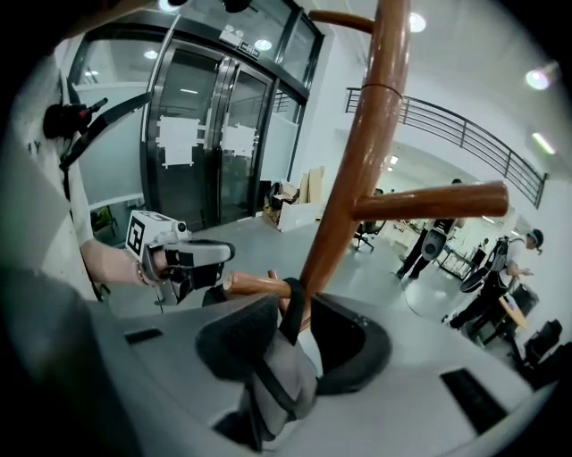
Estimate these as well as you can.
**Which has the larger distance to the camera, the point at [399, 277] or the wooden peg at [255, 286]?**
The point at [399, 277]

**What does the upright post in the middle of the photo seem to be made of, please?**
It seems to be made of polished brown wood.

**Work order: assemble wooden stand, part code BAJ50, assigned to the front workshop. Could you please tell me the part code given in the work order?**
BAJ50

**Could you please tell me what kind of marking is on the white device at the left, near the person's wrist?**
A black-and-white square marker

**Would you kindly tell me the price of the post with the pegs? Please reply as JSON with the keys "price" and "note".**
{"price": null, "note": "The price can't be told from the photo."}

